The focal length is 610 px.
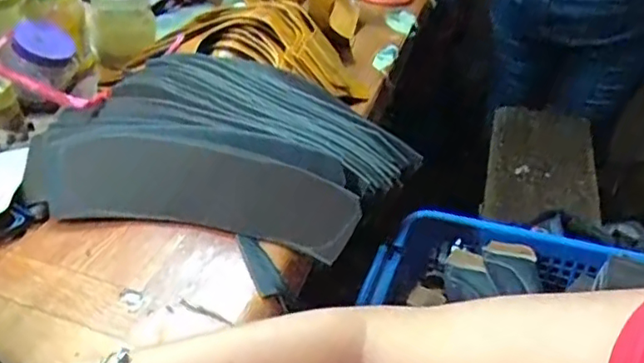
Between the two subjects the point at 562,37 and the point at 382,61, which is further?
the point at 562,37

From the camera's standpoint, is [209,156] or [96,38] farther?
[96,38]

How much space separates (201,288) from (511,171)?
789mm

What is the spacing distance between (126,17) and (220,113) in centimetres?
37.0

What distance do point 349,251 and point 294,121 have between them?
26.7cm

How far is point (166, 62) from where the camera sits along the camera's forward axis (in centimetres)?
69.2

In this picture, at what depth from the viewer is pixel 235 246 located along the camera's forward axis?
0.598 meters

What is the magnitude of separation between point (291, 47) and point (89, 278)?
1.366 ft

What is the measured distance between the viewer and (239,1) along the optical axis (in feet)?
3.608

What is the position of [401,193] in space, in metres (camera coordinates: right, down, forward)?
(0.081, 0.012, 0.623)

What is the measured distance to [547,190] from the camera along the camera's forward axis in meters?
1.189

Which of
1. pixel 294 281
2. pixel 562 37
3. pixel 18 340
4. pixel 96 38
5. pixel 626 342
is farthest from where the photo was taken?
pixel 562 37

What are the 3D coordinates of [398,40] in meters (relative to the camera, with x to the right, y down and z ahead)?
(0.131, -0.240, 1.036)

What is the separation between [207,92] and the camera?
643 millimetres

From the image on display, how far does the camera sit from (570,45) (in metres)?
1.237

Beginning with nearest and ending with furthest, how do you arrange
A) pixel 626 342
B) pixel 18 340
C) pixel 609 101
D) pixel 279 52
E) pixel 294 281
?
pixel 626 342, pixel 18 340, pixel 294 281, pixel 279 52, pixel 609 101

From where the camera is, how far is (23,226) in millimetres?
603

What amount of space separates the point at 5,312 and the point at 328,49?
0.522 m

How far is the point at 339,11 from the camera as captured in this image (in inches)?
40.92

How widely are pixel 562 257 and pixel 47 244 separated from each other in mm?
593

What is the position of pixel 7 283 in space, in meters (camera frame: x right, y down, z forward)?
(-0.281, 0.091, 0.545)

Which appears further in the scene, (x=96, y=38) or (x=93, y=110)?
(x=96, y=38)

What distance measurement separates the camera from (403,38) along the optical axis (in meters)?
1.045
